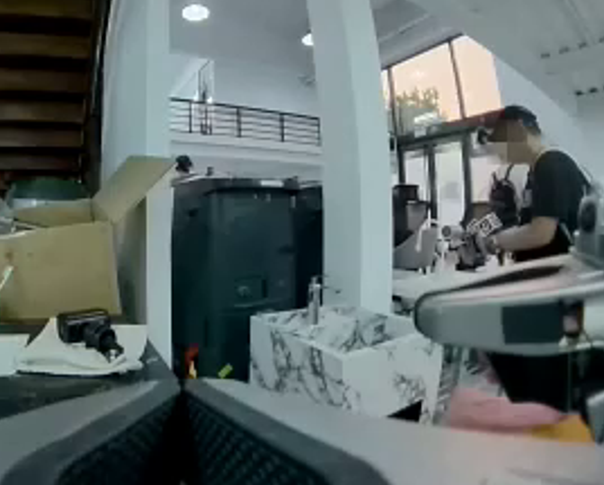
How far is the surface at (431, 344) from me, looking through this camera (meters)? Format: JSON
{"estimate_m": 1.05}
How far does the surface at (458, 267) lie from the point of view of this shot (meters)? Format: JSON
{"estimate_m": 2.24}
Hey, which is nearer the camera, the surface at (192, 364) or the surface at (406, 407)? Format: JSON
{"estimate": "surface at (406, 407)"}
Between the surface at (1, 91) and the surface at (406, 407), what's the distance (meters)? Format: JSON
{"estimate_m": 2.71}
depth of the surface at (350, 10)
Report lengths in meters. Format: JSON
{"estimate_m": 1.45}
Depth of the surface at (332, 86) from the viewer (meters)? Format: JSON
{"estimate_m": 1.54}
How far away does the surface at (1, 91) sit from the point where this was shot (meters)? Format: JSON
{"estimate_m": 1.50}
